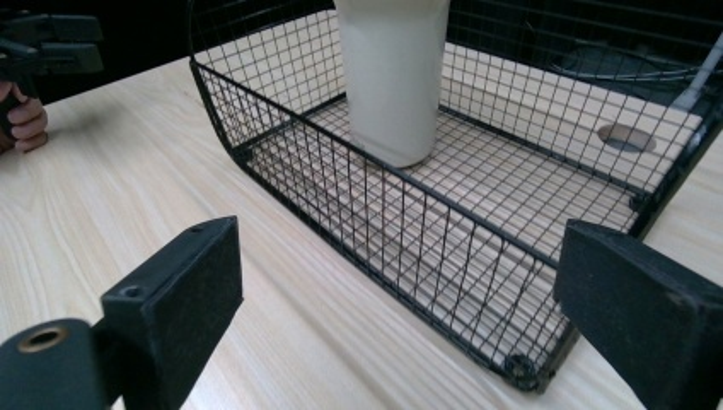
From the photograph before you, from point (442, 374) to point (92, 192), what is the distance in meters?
0.342

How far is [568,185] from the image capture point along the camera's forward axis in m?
0.311

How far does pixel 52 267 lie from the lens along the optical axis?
28.1cm

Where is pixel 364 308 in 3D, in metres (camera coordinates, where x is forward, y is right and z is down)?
(0.241, 0.002, 0.067)

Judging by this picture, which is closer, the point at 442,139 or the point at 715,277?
the point at 715,277

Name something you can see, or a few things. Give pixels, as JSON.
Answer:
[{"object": "basket", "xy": [410, 212]}]

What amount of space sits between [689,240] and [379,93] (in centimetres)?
24.9

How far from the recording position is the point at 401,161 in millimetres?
326

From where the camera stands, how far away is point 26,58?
0.316m

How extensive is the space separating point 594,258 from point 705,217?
0.289 m

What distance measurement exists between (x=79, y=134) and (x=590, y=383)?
52.8 cm

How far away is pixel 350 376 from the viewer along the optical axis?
0.211 metres

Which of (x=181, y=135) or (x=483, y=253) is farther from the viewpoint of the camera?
(x=181, y=135)

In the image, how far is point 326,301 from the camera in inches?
9.69

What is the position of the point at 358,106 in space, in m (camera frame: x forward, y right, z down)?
(0.298, -0.002, -0.079)

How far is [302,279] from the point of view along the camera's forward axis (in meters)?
0.260

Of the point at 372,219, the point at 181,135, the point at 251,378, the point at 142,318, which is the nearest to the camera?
the point at 142,318

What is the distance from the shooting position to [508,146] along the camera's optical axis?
0.355 m
